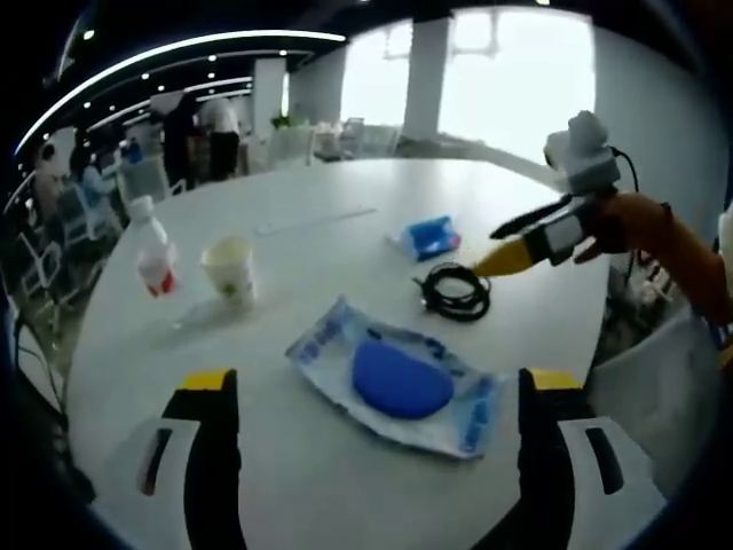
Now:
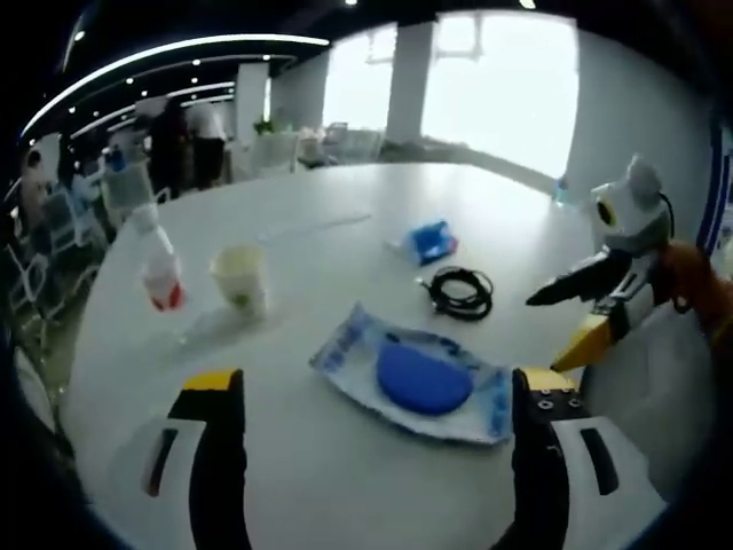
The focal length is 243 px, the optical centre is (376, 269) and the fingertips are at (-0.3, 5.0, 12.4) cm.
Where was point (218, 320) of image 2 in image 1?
[209, 309]
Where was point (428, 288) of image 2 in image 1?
[421, 284]
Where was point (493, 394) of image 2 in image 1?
[473, 403]
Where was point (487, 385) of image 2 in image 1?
[469, 393]
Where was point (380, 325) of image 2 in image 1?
[362, 321]
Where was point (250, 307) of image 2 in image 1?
[237, 296]
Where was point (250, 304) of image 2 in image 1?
[237, 293]
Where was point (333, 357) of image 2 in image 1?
[308, 349]
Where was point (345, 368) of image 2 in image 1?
[319, 361]
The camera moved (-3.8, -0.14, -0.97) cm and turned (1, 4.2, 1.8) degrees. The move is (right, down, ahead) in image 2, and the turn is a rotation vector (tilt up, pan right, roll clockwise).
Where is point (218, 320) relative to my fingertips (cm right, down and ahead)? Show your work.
Match in image 1: (209, 309)
Lens distortion: too large to triangulate
Estimated depth ≈ 27.0 cm
Right of the camera ≈ -21.2 cm
Down from the camera ≈ 6.8 cm
From the fingertips = (right, down, depth) - fingertips = (-21.2, 6.8, 27.0) - (-0.3, 5.0, 12.4) = (-20.9, 1.8, 14.6) cm
Between the fingers? no
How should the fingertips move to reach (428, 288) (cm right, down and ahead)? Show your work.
Match in image 1: (421, 284)
Lens distortion: small
With the camera's turn undone = (421, 284) rotated by (-1, -4.2, -1.8) degrees = (403, 287)
Parallax in x = 403 - 428 = -25 px
Pixels from centre = 403 - 376 = 27 px
Depth = (focal length * move right - pixels from centre * move ahead) / parallax = (243 * (-3.8) - 27 * (-0.97)) / (-25) = (-923.4 - (-26.19)) / (-25) = -897.21 / (-25) = 35.9 cm
Right of the camera ≈ 7.9 cm
Down from the camera ≈ 2.8 cm
From the fingertips = (right, down, depth) - fingertips = (7.9, 2.8, 35.9) - (-0.3, 5.0, 12.4) = (8.2, -2.2, 23.5) cm
Between the fingers? no
